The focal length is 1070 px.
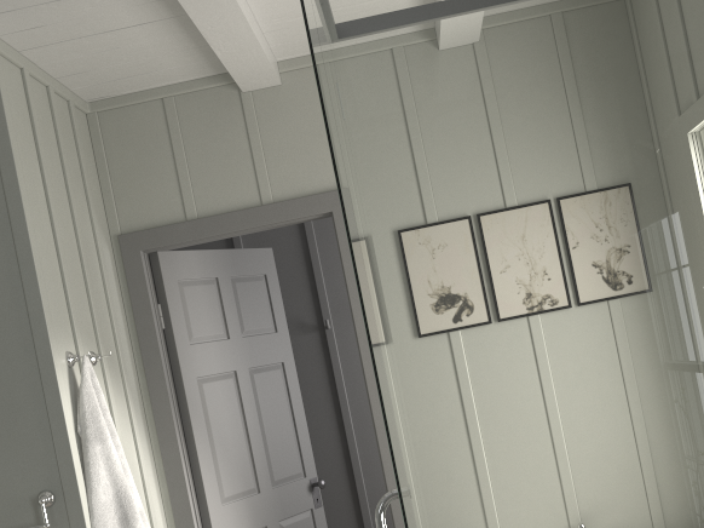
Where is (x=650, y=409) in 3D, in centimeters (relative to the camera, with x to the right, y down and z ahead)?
(45, 22, 160)

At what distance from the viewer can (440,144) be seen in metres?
1.66

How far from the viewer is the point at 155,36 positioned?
159 inches

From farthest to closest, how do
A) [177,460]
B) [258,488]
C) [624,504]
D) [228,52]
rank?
[258,488], [177,460], [228,52], [624,504]

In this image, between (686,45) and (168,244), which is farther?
(168,244)

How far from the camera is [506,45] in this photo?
5.46 ft

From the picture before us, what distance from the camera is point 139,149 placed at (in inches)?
183

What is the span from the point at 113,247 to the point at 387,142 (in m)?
3.14

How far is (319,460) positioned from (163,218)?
72.4 inches

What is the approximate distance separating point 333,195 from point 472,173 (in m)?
2.92

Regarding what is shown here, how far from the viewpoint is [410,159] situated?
1.66 m

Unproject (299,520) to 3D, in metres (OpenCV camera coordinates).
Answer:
(-0.25, 1.22, 5.04)

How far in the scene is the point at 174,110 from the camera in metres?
4.64

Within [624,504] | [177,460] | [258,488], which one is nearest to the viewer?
[624,504]

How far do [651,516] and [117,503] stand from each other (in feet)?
7.95

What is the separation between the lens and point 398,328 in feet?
5.38

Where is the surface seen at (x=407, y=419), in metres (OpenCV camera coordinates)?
(0.08, 0.24, 1.63)

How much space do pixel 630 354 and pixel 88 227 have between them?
10.2ft

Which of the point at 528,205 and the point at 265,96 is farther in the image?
the point at 265,96

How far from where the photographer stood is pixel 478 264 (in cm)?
164

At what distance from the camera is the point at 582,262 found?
5.35ft

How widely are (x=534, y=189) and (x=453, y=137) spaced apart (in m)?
0.15

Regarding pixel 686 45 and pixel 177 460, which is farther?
pixel 177 460
